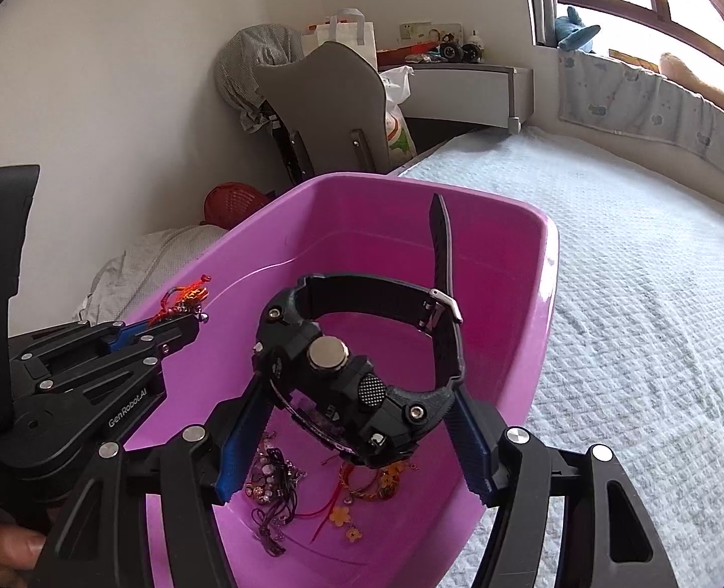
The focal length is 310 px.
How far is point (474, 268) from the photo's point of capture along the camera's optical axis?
278mm

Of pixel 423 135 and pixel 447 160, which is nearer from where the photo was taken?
pixel 447 160

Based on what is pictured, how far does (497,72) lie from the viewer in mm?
663

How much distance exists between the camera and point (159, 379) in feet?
0.34

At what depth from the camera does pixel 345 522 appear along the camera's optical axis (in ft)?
0.74

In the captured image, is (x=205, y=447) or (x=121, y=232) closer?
(x=205, y=447)

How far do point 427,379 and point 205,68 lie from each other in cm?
132.7

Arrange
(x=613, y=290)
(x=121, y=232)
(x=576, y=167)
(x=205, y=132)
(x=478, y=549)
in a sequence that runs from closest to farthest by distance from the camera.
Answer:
1. (x=478, y=549)
2. (x=613, y=290)
3. (x=576, y=167)
4. (x=121, y=232)
5. (x=205, y=132)

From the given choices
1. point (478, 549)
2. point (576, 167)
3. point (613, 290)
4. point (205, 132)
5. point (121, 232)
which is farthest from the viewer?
point (205, 132)

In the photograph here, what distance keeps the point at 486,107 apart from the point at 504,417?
96.4cm

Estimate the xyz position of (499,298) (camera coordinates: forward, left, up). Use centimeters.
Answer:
(27.3, -13.1, -0.3)

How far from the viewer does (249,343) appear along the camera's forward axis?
29.3cm

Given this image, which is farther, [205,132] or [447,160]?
[205,132]

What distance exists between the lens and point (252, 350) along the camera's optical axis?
0.976ft

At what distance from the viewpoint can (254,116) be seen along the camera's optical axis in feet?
3.31

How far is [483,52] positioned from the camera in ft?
3.04

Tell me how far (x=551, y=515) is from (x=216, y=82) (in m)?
1.50

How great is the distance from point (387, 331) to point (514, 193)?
0.47 m

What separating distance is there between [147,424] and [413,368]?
0.912 ft

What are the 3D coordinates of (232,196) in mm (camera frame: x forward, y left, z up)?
(976, 449, 341)

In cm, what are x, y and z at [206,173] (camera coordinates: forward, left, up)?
(107.4, 63.0, 49.3)

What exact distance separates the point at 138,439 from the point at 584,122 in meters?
1.50

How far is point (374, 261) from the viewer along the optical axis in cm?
34.8
